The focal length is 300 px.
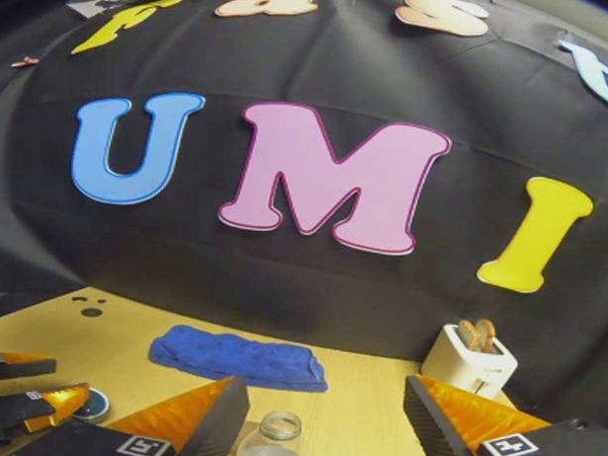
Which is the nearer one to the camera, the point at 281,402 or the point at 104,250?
the point at 281,402

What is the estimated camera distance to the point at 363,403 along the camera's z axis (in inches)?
18.37

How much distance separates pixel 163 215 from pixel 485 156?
0.649 meters

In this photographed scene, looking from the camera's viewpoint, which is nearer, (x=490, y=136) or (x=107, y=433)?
(x=107, y=433)

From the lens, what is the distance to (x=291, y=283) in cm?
60.8

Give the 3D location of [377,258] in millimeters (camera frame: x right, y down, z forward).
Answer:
(141, 63, 562)

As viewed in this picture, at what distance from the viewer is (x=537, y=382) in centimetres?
59.9

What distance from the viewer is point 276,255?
0.588 meters

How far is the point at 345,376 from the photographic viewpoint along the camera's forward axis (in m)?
0.555

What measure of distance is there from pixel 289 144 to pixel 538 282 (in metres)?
0.629

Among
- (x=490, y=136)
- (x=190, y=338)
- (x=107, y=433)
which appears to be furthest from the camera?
(x=190, y=338)

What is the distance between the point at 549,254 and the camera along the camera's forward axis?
0.486m

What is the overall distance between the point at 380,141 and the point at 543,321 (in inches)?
25.14

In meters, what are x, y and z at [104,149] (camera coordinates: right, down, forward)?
(-0.449, -0.232, 0.523)

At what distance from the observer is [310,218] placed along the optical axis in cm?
55.0

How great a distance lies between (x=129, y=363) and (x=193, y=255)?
0.297 m

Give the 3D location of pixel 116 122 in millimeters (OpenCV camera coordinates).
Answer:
(-421, -300, 517)

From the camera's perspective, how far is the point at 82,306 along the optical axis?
59.8 cm

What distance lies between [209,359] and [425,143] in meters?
0.606

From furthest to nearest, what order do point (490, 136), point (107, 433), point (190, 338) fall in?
1. point (190, 338)
2. point (490, 136)
3. point (107, 433)

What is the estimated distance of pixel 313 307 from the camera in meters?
0.622

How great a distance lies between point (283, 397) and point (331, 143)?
518mm
